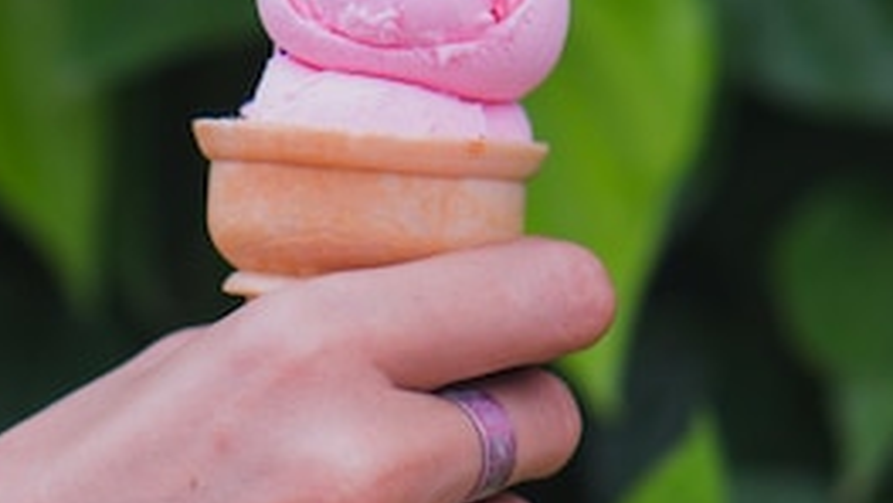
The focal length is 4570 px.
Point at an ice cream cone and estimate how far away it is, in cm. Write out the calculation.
Location: (354, 198)
Edge pixels: (208, 202), (524, 188)
Apparent span = sqrt((524 - 208)**2 + (202 - 188)**2) = 316 px
Physical span ~ 4.7 cm
Depth = focal length * physical span / apparent span = 4570 * 4.7 / 316 = 68.0 cm
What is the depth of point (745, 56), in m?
1.09
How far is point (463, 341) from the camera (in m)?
0.68
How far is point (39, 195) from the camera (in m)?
1.07
